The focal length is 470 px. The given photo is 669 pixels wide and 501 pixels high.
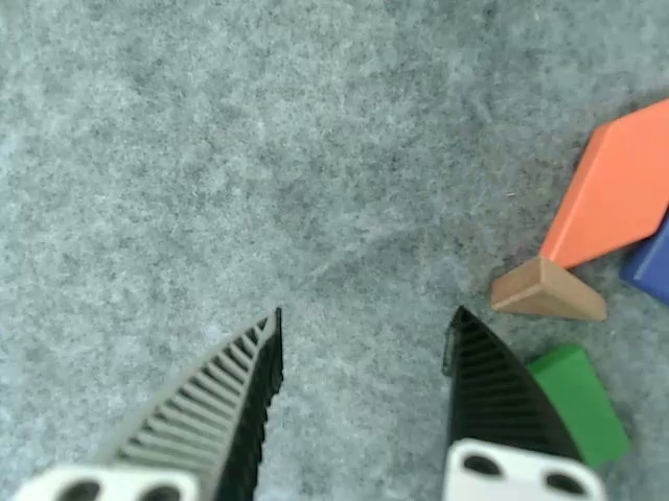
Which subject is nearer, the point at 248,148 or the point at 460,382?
the point at 460,382

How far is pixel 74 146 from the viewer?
0.138m

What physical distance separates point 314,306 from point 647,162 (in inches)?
3.90

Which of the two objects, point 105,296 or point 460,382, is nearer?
point 460,382

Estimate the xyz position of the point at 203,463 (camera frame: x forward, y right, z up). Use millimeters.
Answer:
(80, -20, -36)

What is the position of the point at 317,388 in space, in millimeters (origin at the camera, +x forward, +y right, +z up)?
(144, -2, -43)

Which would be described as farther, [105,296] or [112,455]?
[105,296]

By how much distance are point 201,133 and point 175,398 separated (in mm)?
78

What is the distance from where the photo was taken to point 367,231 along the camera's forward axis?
140 millimetres

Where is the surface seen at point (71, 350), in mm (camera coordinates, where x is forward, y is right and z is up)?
(143, -76, -31)

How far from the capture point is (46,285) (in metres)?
0.141

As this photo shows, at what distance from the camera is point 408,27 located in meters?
0.137

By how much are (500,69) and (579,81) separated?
0.023m

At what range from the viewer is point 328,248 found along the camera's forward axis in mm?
140

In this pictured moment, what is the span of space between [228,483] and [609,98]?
14.1 centimetres

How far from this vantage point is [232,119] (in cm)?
13.8

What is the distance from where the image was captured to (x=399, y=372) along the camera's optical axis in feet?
0.471

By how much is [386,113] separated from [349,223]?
0.034m

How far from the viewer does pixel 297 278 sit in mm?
141

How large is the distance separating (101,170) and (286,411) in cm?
9.0

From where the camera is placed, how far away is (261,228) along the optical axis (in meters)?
0.140
